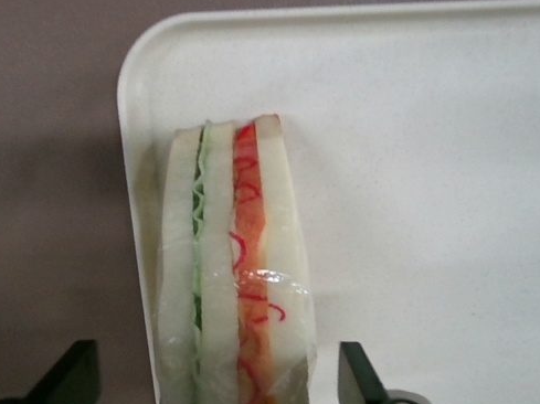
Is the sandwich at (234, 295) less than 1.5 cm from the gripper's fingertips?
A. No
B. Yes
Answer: A.
